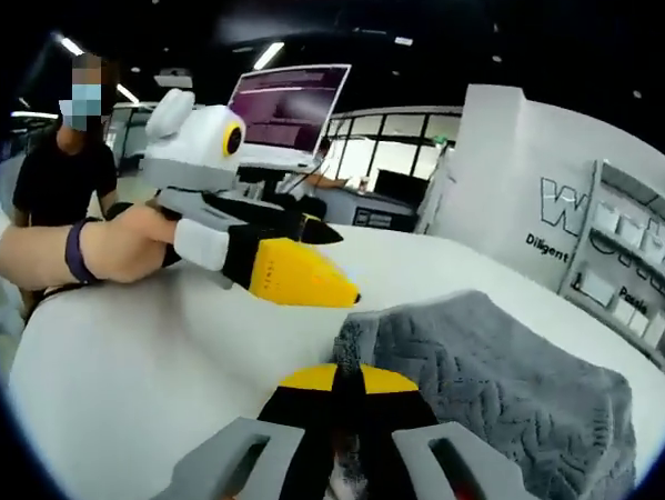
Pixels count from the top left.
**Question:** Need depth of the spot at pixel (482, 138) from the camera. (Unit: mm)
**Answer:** 2012 millimetres

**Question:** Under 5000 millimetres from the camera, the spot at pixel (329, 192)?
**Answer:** yes

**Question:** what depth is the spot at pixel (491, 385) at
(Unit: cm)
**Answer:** 11.7 centimetres

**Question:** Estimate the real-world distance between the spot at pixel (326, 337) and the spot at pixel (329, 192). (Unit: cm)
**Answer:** 233.1 centimetres

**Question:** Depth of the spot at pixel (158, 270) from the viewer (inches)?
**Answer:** 8.1 inches

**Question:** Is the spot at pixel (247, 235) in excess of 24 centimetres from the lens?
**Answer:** no

